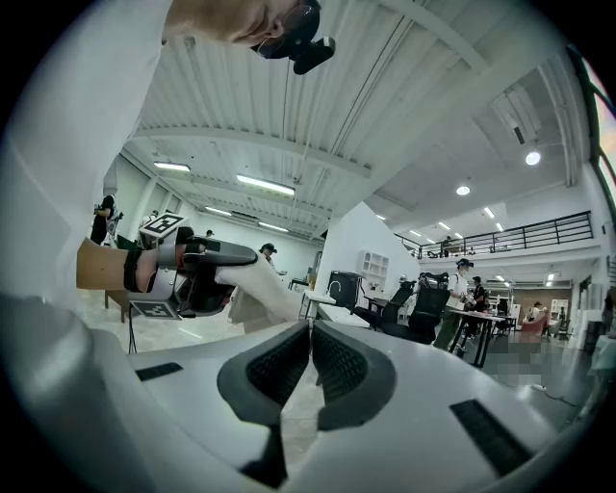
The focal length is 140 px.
Next: the point at (232, 264) or the point at (217, 202), which is closer to the camera?
Answer:
the point at (232, 264)
depth from camera for the point at (257, 188)
Answer:
3.73 metres
is the point at (355, 241) closer than 2 metres to the camera
(yes/no)
Answer:
no
